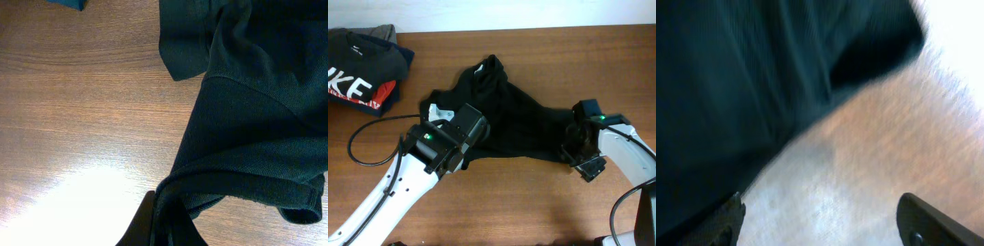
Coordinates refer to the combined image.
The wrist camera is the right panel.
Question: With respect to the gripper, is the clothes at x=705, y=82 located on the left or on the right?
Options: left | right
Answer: left

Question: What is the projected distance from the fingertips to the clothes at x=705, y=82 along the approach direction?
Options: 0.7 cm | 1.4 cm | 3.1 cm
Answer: 3.1 cm

